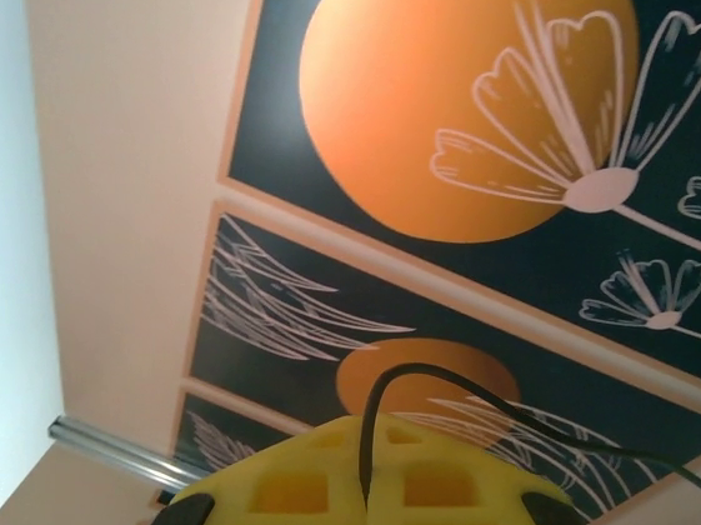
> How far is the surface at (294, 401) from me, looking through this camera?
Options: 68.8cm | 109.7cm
68.8cm
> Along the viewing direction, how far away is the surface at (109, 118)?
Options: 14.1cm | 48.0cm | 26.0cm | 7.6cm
48.0cm
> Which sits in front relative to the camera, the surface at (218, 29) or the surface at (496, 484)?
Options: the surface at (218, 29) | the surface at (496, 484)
the surface at (496, 484)
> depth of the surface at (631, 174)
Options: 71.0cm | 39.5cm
39.5cm
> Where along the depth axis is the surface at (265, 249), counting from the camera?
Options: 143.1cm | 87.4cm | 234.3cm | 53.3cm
53.3cm
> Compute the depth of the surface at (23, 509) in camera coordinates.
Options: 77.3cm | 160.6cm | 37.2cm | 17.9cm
77.3cm
